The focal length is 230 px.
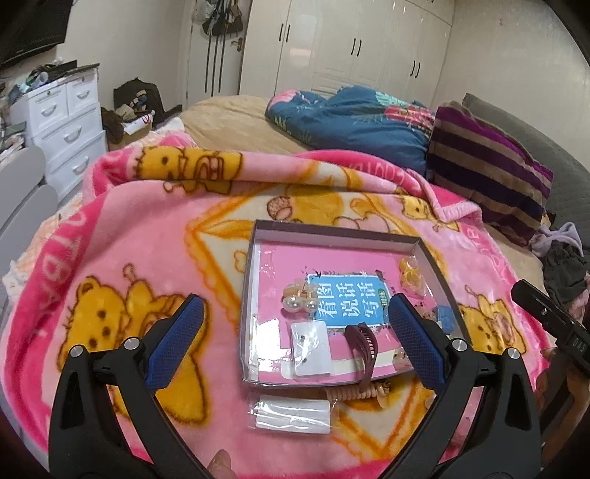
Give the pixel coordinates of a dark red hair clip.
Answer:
(360, 343)

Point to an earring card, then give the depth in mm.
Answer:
(310, 348), 223 mm

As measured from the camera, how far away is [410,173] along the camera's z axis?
1.883ft

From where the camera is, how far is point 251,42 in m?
1.73

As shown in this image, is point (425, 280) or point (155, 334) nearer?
point (155, 334)

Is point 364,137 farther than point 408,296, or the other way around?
point 364,137

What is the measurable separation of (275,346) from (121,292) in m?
0.22

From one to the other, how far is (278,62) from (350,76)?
80.7 centimetres

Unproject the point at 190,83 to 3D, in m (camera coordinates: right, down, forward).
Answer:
(-1.449, -2.097, 2.381)

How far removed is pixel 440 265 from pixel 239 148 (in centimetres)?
61.5

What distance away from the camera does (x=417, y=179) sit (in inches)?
21.77

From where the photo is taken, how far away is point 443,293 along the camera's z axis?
305 mm

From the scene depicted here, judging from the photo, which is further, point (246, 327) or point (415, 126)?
point (415, 126)

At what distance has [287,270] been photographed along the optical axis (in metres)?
0.32

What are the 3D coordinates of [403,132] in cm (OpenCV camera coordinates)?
(32.1, -30.3, 56.4)

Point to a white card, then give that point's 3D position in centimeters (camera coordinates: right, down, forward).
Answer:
[291, 413], at (-0.3, 16.9, 16.7)

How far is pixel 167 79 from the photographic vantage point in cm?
200.9

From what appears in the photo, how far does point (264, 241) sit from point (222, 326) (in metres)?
0.15

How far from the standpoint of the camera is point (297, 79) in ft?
6.81

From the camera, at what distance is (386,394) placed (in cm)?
19.2
